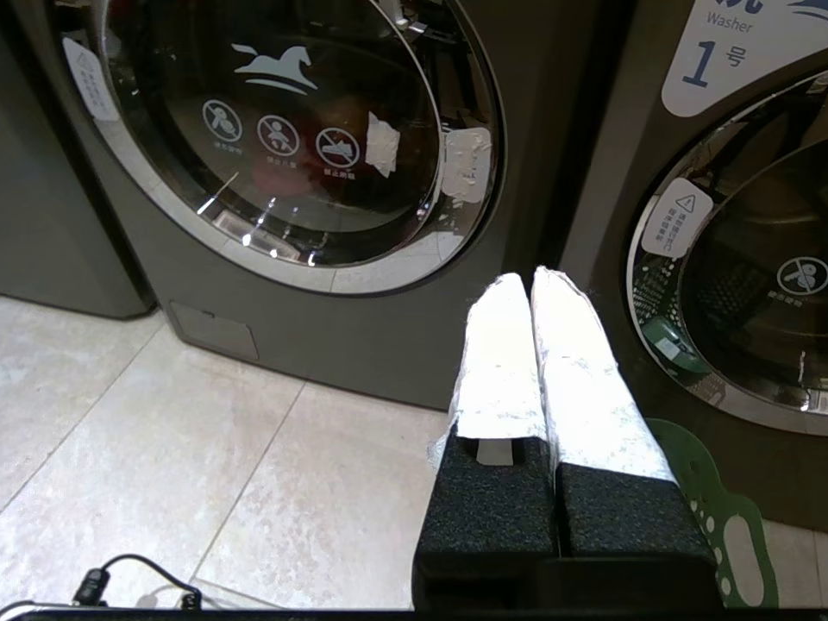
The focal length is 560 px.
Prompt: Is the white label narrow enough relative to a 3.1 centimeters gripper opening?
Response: no

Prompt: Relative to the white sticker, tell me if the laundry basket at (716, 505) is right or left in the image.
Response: right

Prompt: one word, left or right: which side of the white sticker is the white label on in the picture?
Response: right

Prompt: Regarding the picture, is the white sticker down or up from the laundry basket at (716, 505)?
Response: up

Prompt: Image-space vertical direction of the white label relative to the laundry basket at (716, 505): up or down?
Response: up

